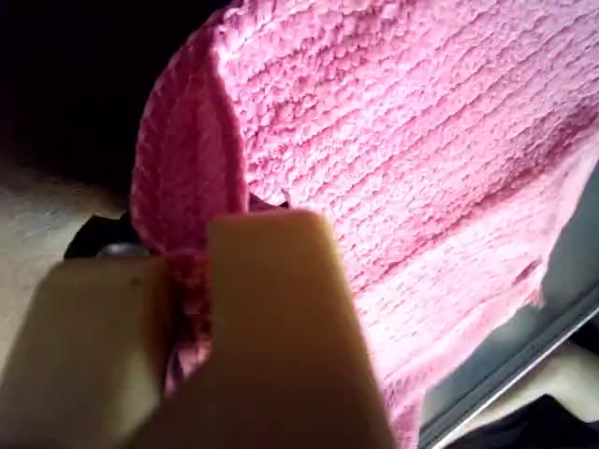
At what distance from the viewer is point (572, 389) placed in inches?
30.56
